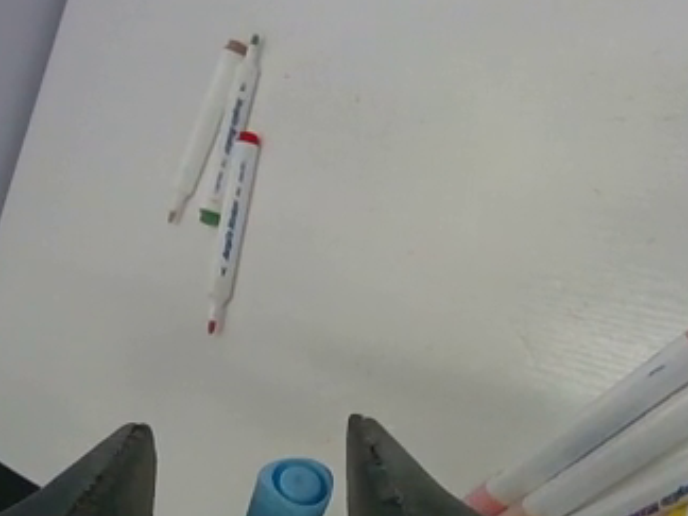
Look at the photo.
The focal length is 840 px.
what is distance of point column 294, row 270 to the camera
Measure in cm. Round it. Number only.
41
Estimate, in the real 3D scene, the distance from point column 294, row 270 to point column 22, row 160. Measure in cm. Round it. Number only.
38
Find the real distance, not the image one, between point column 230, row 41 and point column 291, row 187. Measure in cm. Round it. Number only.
12
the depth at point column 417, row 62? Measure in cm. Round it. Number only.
39
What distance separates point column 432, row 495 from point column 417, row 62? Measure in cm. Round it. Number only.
32
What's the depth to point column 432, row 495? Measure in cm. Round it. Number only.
10
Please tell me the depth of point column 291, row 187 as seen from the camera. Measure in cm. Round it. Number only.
43
